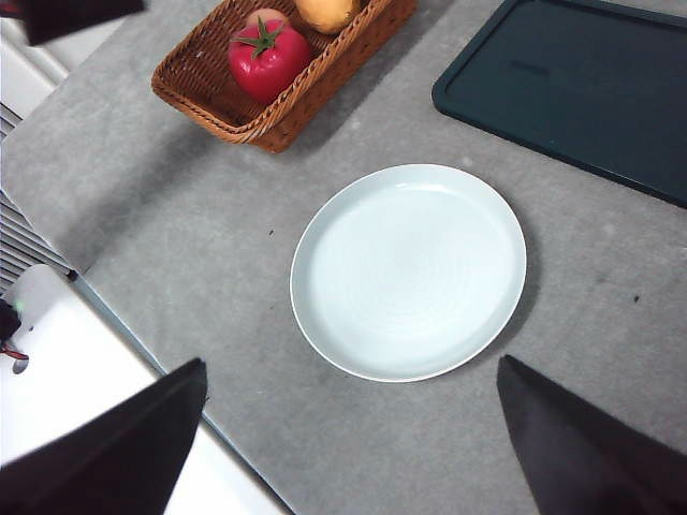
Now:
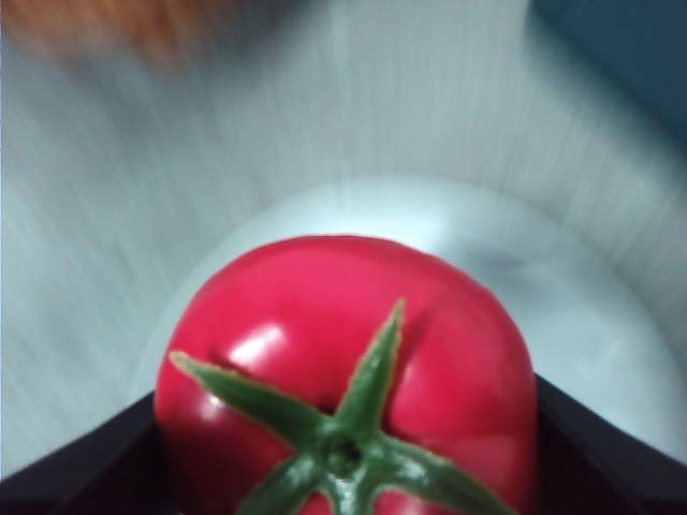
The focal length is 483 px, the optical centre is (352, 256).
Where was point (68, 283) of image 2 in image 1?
[248, 247]
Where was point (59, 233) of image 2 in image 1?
[241, 229]
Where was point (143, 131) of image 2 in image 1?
[274, 179]
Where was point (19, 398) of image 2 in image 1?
[232, 300]
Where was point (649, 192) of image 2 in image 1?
[493, 148]
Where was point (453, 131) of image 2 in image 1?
[410, 146]
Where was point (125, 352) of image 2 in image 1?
[280, 267]
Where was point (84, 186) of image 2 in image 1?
[250, 207]
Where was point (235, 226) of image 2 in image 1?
[322, 205]
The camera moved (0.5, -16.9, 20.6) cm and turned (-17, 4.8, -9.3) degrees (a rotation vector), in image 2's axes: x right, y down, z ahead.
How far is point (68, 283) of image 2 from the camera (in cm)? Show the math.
Match in image 1: (248, 247)
Lens distortion: small
With the camera's turn undone = (248, 247) rotated by (17, -4.8, 9.3) degrees = (213, 75)
Shift in y = 75 − 283 = -208 px
Pixels from centre = 75 − 256 = -181 px
Depth = (focal length × move down − pixels from centre × move ahead) ÷ shift = (483 × (-16.9) − (-181) × 20.6) ÷ (-208) = (-8162.7 − (-3728.6)) ÷ (-208) = -4434.1 ÷ (-208) = 21.3 cm
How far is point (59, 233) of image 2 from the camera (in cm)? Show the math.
Match in image 1: (241, 229)
Lens distortion: small
With the camera's turn undone = (241, 229) rotated by (17, -4.8, 9.3) degrees = (207, 53)
Shift in y = 53 − 233 = -180 px
Pixels from centre = 53 − 256 = -203 px
Depth = (focal length × move down − pixels from centre × move ahead) ÷ shift = (483 × (-16.9) − (-203) × 20.6) ÷ (-180) = (-8162.7 − (-4181.8)) ÷ (-180) = -3980.9 ÷ (-180) = 22.1 cm
